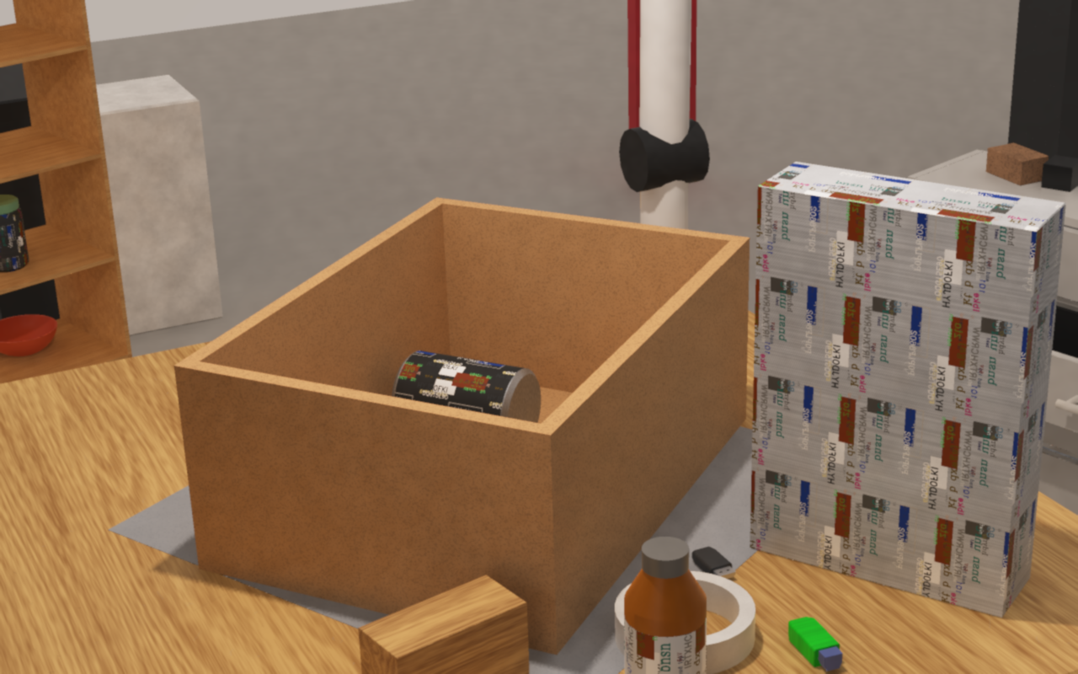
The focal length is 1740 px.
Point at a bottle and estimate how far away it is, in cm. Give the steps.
Location: (665, 613)
Edge pixels: (624, 605), (706, 605)
Apparent size = 706 - 624 = 82 px
Physical size ≈ 5.2 cm
Depth = focal length × physical size / apparent size = 1740 × 5.2 / 82 = 110.3 cm
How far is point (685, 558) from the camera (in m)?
1.09
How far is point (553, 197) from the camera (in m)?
4.04
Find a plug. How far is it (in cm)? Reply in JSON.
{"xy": [712, 562], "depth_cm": 129.4}
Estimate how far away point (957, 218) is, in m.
1.14
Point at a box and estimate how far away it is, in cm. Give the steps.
Location: (902, 379)
Edge pixels: (875, 581), (913, 179)
Apparent size = √((913 - 875)² + (581 - 179)²) = 404 px
Physical size ≈ 29.7 cm
Depth = focal length × physical size / apparent size = 1740 × 29.7 / 404 = 127.9 cm
